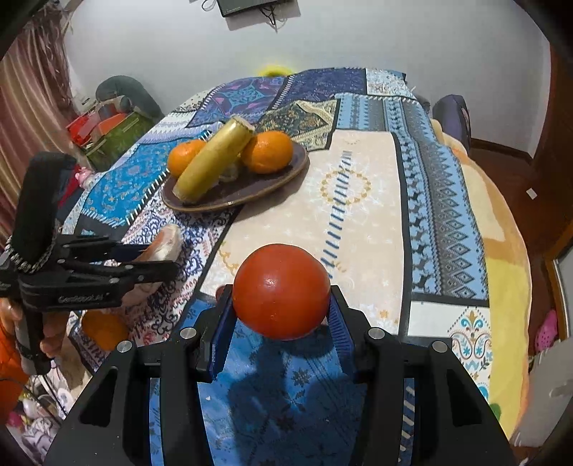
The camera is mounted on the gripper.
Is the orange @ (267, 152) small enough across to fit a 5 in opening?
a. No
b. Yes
b. Yes
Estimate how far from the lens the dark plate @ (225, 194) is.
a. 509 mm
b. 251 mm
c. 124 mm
b. 251 mm
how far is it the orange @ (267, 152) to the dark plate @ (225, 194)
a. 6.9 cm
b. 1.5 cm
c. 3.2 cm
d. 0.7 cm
a. 6.9 cm
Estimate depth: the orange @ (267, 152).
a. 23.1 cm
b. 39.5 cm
a. 23.1 cm
